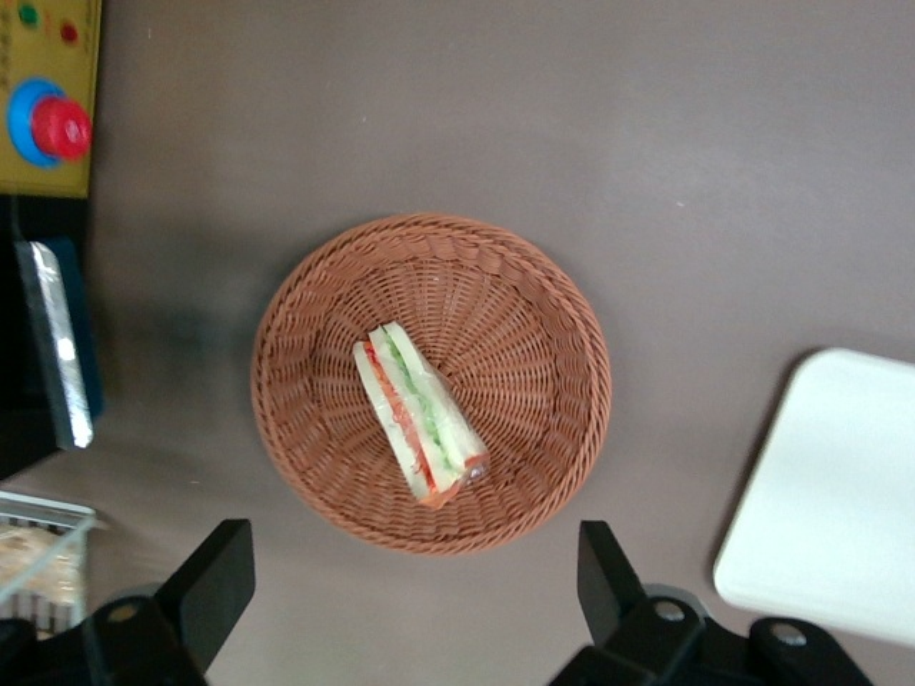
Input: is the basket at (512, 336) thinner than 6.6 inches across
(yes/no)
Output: no
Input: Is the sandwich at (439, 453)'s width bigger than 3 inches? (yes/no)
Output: no
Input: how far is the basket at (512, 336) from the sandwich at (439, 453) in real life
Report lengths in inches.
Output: 5.1 inches
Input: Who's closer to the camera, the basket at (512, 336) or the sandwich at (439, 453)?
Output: the sandwich
